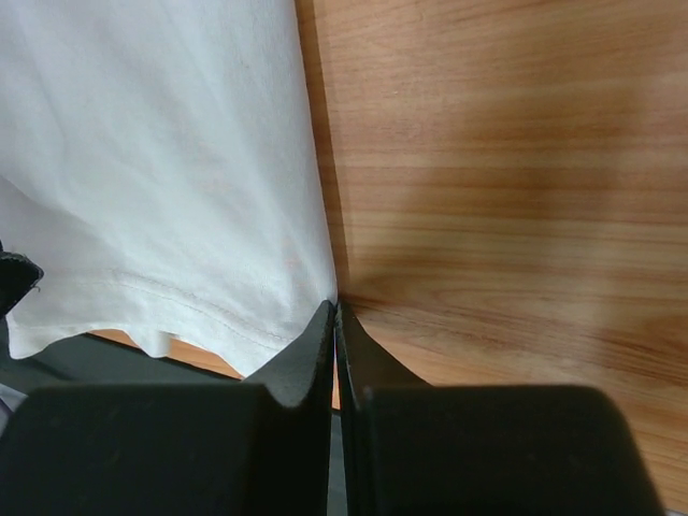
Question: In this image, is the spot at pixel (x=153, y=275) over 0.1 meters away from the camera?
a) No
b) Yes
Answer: b) Yes

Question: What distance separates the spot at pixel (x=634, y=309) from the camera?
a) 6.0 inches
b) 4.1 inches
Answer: b) 4.1 inches

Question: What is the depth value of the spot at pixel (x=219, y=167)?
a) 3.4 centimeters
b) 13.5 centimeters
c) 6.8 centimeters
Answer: b) 13.5 centimeters

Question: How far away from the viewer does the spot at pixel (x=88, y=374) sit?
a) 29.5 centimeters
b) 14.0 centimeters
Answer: a) 29.5 centimeters

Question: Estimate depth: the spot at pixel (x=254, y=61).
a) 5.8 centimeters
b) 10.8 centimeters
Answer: b) 10.8 centimeters

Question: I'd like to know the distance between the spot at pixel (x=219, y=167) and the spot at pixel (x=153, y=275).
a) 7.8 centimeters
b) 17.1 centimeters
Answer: a) 7.8 centimeters

